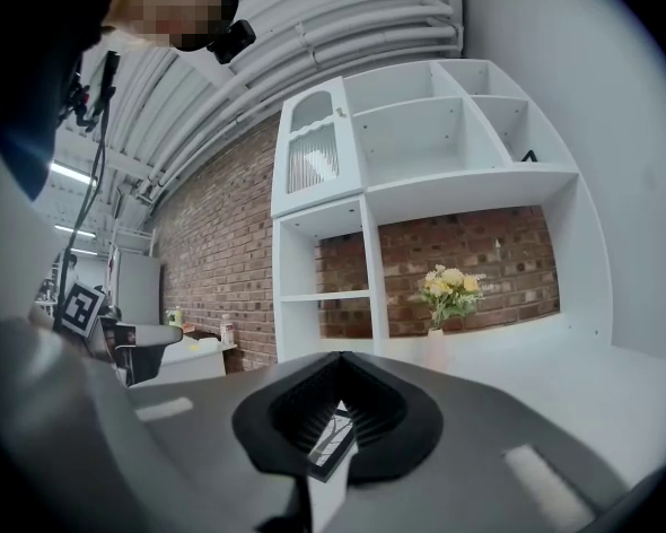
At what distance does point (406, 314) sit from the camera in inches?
23.96

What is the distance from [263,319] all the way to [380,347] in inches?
28.34

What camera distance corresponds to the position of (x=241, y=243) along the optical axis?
1013mm

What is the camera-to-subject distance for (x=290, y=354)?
46.5 cm

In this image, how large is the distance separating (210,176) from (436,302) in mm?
2011

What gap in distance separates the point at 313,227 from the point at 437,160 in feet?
1.88

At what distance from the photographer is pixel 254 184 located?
1.05 metres

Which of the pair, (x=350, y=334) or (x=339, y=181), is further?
(x=350, y=334)

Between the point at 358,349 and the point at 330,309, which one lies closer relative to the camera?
the point at 358,349

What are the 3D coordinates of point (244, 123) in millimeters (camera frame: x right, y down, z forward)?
(-876, -1382, 1271)

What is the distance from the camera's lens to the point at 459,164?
0.51 meters

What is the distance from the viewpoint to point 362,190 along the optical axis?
0.40 m

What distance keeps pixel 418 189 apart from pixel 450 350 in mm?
512

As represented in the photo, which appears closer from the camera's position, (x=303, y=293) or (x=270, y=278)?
(x=303, y=293)

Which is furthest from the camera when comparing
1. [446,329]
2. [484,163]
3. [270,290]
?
[270,290]

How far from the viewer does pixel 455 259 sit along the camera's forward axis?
0.56m

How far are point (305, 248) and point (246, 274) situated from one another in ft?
1.79

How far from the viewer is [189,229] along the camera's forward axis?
1367 millimetres

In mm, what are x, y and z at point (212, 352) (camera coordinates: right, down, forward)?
(-636, 451, 742)

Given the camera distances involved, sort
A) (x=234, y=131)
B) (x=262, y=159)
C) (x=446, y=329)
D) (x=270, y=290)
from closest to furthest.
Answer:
1. (x=446, y=329)
2. (x=270, y=290)
3. (x=262, y=159)
4. (x=234, y=131)

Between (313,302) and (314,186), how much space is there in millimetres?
388

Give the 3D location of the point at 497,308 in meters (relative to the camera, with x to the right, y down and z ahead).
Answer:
(0.620, 0.162, 0.477)

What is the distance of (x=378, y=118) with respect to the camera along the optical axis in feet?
1.49
